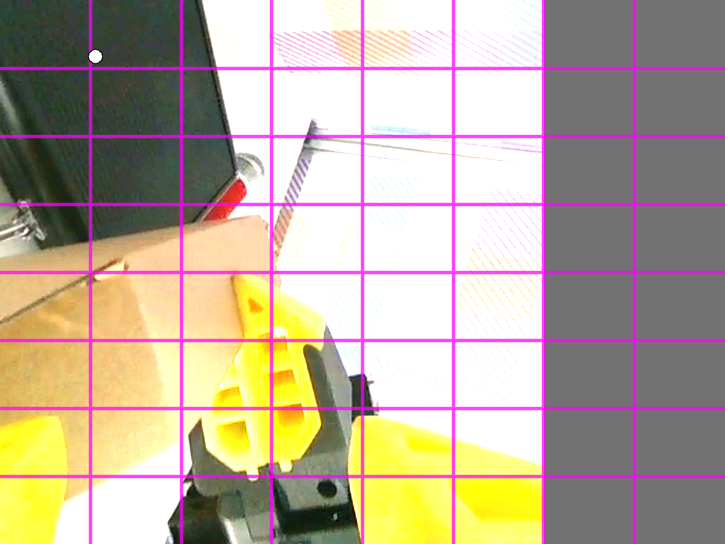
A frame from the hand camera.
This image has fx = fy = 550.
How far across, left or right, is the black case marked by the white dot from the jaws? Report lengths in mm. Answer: left: 71 millimetres
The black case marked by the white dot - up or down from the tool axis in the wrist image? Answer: up
